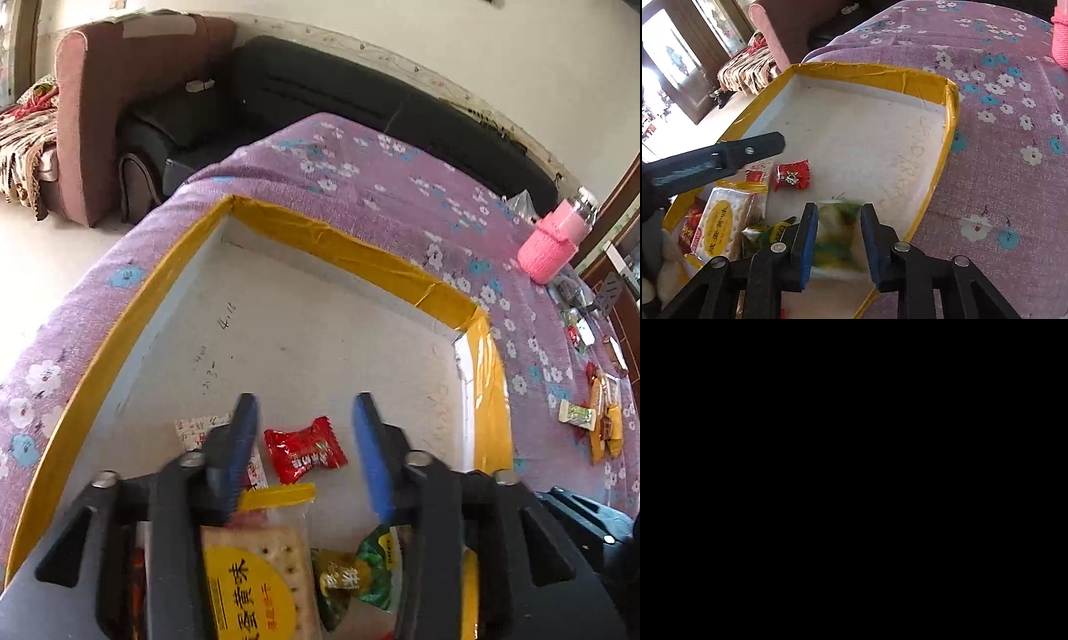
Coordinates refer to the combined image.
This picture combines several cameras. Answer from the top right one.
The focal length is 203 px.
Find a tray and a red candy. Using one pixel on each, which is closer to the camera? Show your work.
Tray: pixel (865, 69), depth: about 21.4 cm
Red candy: pixel (792, 178), depth: about 18.5 cm
Compare the depths: 18.5 < 21.4
Closer to the camera: red candy
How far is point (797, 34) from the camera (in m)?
1.124
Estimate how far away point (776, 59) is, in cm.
126.8
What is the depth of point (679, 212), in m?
0.194
